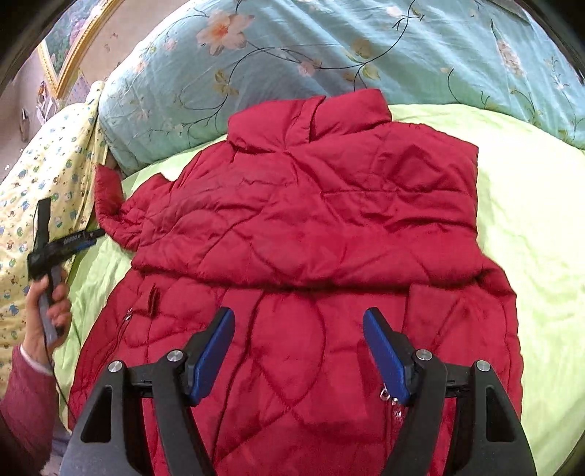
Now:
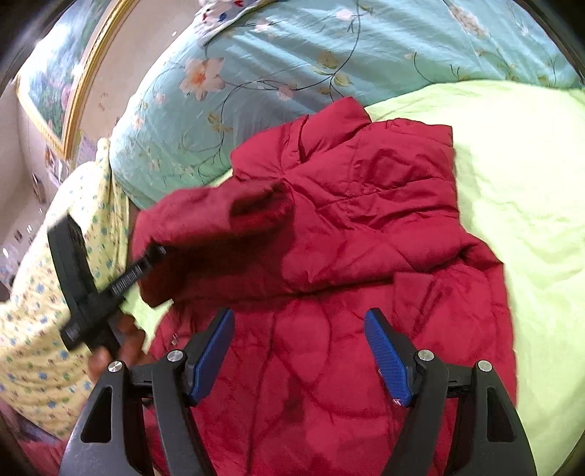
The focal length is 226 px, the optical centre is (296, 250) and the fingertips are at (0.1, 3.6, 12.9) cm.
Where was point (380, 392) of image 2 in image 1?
[379, 414]
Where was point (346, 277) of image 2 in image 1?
[355, 280]
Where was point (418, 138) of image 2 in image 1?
[451, 148]
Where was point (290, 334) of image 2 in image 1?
[273, 333]
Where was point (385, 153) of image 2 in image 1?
[416, 154]
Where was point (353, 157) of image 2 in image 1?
[379, 148]
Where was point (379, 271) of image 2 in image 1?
[395, 279]
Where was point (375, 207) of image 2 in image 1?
[393, 208]
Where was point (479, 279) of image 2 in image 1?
[495, 306]
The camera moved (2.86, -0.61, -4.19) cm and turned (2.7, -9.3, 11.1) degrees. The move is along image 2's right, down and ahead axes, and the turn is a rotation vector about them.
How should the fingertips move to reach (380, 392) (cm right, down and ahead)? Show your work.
In image 1: (379, 414)
Lens distortion: too large to triangulate
Depth by eye ≈ 13.5 cm
Right of the camera ≈ 6.3 cm
Down from the camera ≈ 10.5 cm
From the fingertips = (right, down, depth) − fingertips = (6.3, 10.5, 13.5) − (0.1, 3.6, 12.9) = (6.2, 6.9, 0.6) cm
Would the fingertips close on that exact spot? no
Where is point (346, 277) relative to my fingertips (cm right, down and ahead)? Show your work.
In image 1: (355, 280)
Lens distortion: small
Without the rotation = (355, 280) rotated by (-2.7, 9.3, -11.1) degrees = (403, 277)
Parallax in x = 403 − 346 = 57 px
Pixels from centre = 403 − 296 = 107 px
Depth = (focal length × move right − pixels from centre × move ahead) ÷ parallax = (226 × 2.86 − 107 × (-4.19)) ÷ 57 = (646.36 − (-448.33)) ÷ 57 = 1094.69 ÷ 57 = 19.2 cm
Right of the camera = (x − centre x) × depth ÷ focal length = (346 − 296) × 19.2 ÷ 226 = 4.2 cm
Down from the camera = (y − centre y) × depth ÷ focal length = (277 − 250) × 19.2 ÷ 226 = 2.3 cm
From the fingertips = (right, down, depth) − fingertips = (4.2, 2.3, 19.2) − (0.1, 3.6, 12.9) = (4.1, -1.3, 6.3) cm
Would the fingertips close on that exact spot? no
